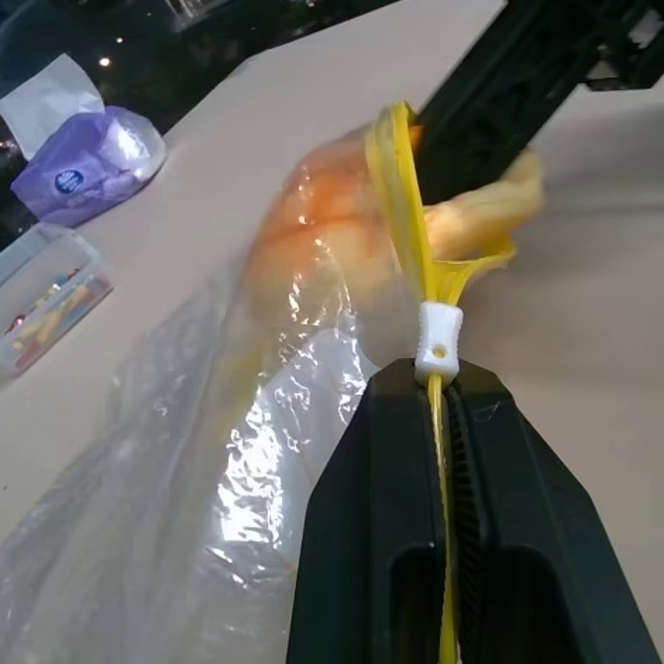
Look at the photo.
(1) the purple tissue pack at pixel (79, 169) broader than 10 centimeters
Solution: no
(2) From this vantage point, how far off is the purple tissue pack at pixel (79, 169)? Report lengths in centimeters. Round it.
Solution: 49 centimeters or so.
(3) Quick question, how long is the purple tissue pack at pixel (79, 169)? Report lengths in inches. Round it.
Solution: Roughly 5 inches.
